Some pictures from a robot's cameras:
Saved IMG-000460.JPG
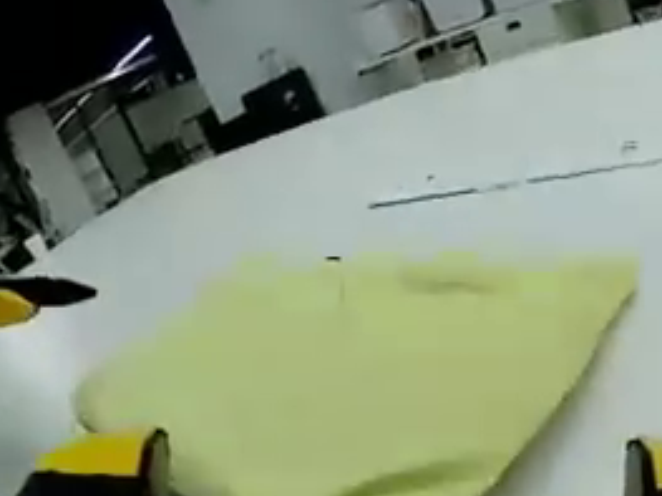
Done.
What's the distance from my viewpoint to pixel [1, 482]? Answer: about 336mm
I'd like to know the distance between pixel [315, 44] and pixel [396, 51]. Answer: about 547mm
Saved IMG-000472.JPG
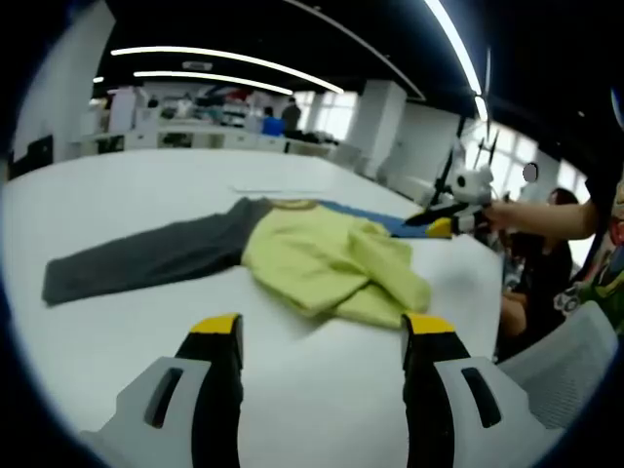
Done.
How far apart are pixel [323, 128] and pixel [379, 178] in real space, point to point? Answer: about 2466mm
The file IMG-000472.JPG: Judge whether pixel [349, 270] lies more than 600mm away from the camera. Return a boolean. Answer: false
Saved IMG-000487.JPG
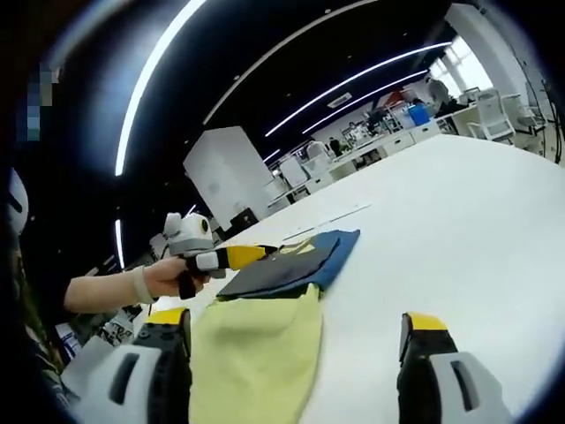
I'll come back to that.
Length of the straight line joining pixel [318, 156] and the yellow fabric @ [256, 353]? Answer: about 2469mm
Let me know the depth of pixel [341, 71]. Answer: about 3133mm
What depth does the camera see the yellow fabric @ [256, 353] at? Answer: about 185mm
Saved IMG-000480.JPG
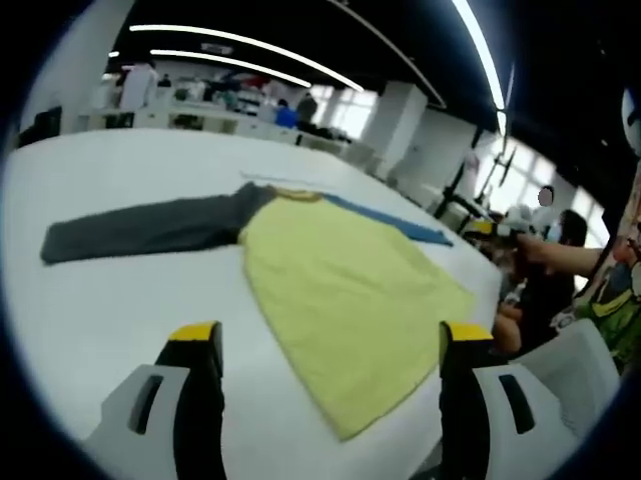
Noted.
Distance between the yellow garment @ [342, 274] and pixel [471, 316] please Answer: about 251mm
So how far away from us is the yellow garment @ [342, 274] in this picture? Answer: about 275mm
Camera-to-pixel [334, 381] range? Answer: about 148mm
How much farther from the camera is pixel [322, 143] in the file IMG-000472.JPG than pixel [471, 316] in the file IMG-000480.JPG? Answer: 2603mm
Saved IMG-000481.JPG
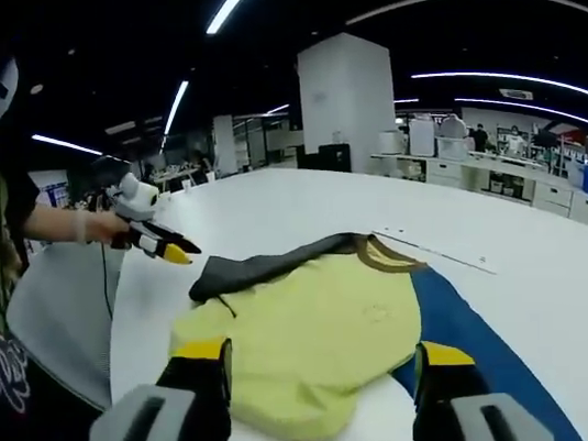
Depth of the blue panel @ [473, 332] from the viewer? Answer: about 185mm
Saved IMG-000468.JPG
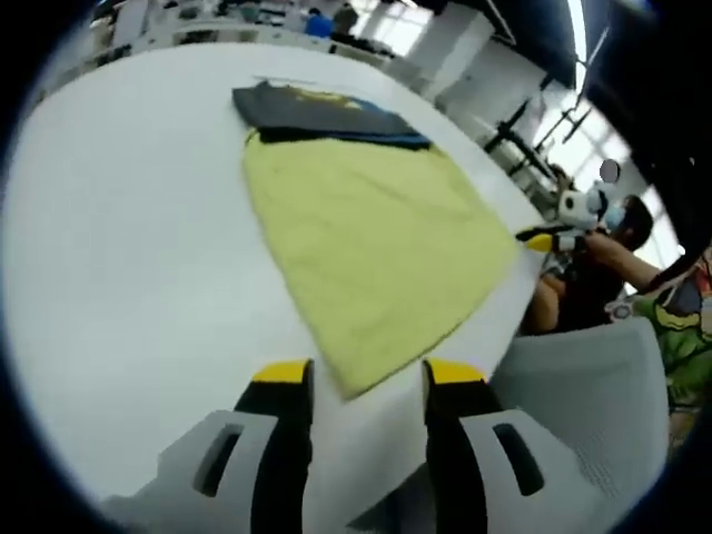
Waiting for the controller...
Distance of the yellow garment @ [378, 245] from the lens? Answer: about 197mm
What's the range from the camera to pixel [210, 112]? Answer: about 205mm
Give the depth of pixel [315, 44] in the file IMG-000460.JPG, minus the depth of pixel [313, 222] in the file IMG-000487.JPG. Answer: 2246mm
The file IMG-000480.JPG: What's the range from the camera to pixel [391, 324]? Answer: about 227mm
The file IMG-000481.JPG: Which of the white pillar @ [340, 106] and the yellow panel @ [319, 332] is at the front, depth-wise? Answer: the yellow panel
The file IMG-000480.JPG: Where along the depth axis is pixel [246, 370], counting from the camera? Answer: about 130mm
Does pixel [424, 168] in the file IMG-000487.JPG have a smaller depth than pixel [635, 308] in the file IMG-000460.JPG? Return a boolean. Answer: false
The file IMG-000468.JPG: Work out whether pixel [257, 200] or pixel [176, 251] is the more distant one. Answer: pixel [257, 200]
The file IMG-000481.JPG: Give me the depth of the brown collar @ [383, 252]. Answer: about 396mm
